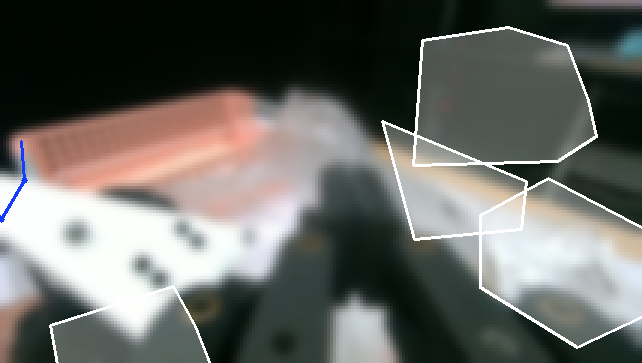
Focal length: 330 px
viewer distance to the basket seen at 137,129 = 465mm
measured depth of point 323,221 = 81mm
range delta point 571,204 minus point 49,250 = 1420mm
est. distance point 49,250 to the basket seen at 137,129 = 426mm
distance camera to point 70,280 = 91mm
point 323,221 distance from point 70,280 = 74mm
